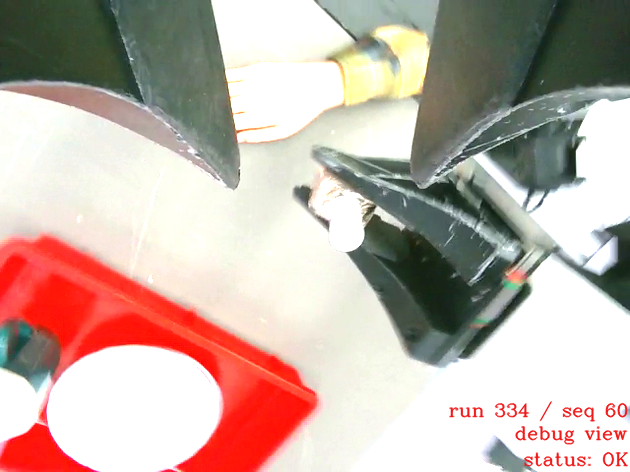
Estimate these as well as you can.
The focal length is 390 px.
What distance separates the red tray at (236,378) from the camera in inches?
About 23.3 in.
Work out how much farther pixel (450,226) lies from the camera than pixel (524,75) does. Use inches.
About 4.3 in.
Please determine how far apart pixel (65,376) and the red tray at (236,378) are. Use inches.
About 9.0 in.
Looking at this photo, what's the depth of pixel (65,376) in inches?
About 18.9 in.
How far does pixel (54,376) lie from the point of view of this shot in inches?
About 20.5 in.
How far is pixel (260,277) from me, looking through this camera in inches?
About 21.6 in.
